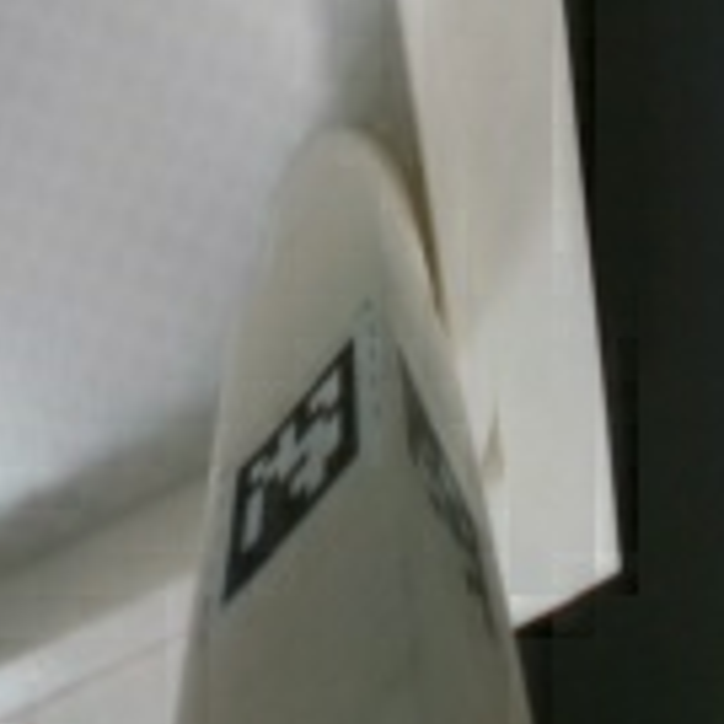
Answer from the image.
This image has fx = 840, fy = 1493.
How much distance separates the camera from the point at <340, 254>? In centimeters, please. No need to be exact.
14
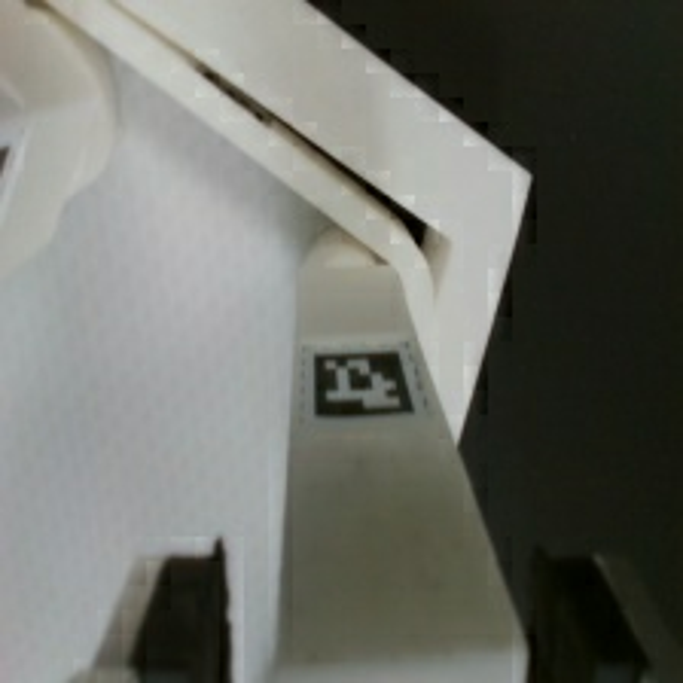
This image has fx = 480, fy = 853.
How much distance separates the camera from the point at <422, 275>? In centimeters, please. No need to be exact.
16
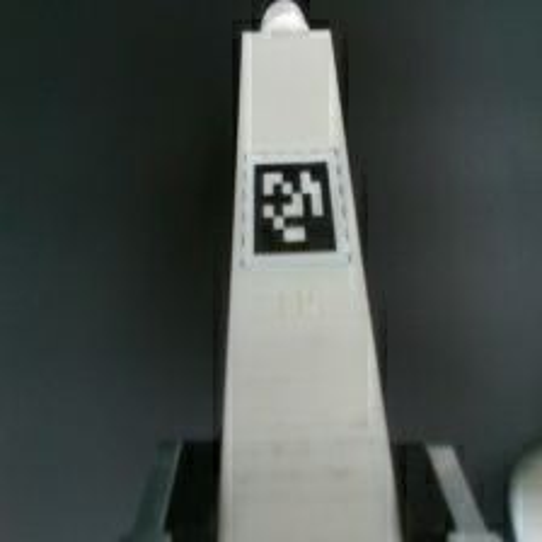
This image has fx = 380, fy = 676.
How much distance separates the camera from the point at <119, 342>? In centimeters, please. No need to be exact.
18
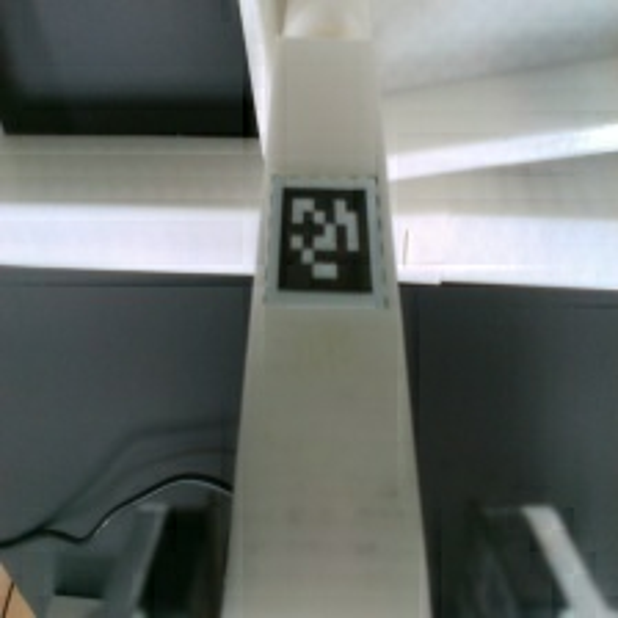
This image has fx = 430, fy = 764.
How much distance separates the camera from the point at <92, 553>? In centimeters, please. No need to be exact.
38
